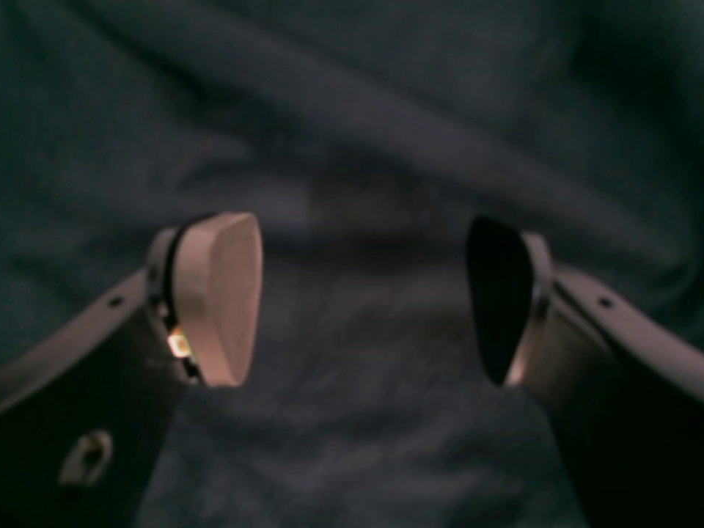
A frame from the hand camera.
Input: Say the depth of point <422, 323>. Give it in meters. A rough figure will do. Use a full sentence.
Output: Relative to the camera, point <422, 323> sits at a depth of 0.16m.
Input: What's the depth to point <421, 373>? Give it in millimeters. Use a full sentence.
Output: Point <421, 373> is at a depth of 161mm.
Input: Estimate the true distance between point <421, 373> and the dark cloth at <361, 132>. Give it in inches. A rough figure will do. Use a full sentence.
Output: From point <421, 373> to the dark cloth at <361, 132> it is 4in.
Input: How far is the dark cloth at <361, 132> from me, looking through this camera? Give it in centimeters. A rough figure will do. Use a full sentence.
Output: From the lens, the dark cloth at <361, 132> is about 17cm away.
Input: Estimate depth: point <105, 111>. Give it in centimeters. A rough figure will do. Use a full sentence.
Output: The camera is separated from point <105, 111> by 19cm.
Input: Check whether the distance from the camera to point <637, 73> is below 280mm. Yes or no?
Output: yes
